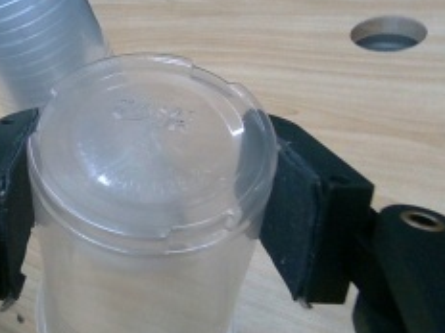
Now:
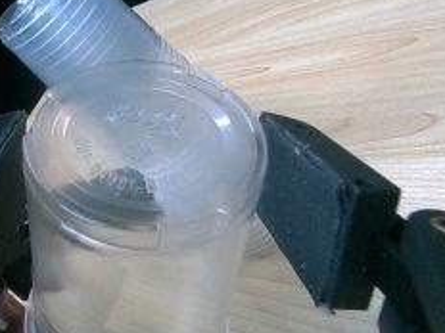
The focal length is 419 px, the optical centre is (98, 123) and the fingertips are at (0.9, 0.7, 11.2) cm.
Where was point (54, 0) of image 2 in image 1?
out of view
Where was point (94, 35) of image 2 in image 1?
[56, 28]
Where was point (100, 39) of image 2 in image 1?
[61, 34]
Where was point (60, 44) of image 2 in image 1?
[18, 27]
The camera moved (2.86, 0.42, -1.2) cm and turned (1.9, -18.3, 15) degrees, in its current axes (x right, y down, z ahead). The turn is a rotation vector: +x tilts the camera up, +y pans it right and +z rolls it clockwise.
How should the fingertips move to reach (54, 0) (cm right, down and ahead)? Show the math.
In image 1: out of view, so can't triangulate
Estimated depth ≈ 17.2 cm
Right of the camera = (x − centre x) × depth / focal length = (54 − 98) × 17.2 / 419 = -1.8 cm
Down from the camera = (y − centre y) × depth / focal length = (0 − 123) × 17.2 / 419 = -5.0 cm
From the fingertips = (right, down, depth) − fingertips = (-1.8, -5.0, 17.2) − (0.9, 0.7, 11.2) = (-2.7, -5.7, 6.0) cm
Is that point where the fingertips would close? no
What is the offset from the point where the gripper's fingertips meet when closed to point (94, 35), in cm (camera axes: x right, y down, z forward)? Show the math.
In image 1: (56, 28)
Lens distortion: small
Without the rotation = (56, 28) rotated by (-1.9, 18.3, -15) degrees = (168, 38)
Parallax in x = 168 − 94 = 74 px
Pixels from centre = 168 − 98 = 70 px
Depth = (focal length × move right − pixels from centre × move ahead) / parallax = (419 × 2.86 − 70 × (-1.2)) / 74 = (1198.34 − (-84)) / 74 = 1282.34 / 74 = 17.3 cm
Right of the camera = (x − centre x) × depth / focal length = (94 − 98) × 17.3 / 419 = -0.2 cm
Down from the camera = (y − centre y) × depth / focal length = (35 − 123) × 17.3 / 419 = -3.6 cm
From the fingertips = (right, down, depth) − fingertips = (-0.2, -3.6, 17.3) − (0.9, 0.7, 11.2) = (-1.1, -4.3, 6.1) cm
Is that point where the fingertips would close? no
